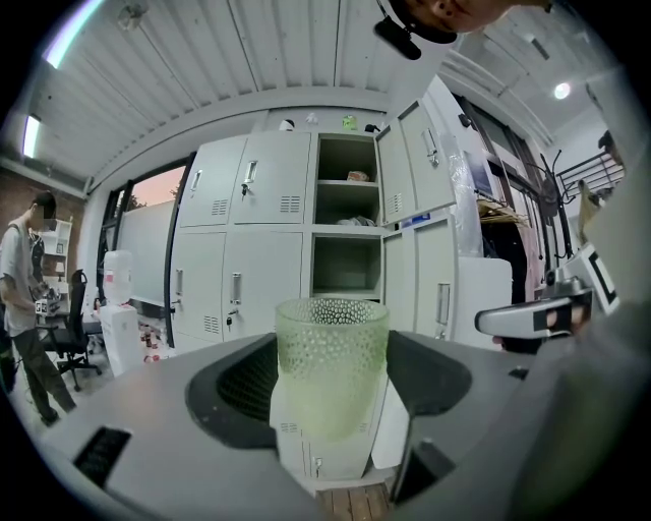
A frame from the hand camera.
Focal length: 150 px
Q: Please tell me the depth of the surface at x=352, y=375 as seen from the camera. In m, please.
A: 0.063 metres
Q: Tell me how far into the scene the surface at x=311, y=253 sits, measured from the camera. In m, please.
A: 0.503 metres
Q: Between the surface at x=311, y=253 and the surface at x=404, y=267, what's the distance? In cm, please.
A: 28.9 centimetres
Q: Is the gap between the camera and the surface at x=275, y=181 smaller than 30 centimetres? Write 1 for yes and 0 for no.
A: 0
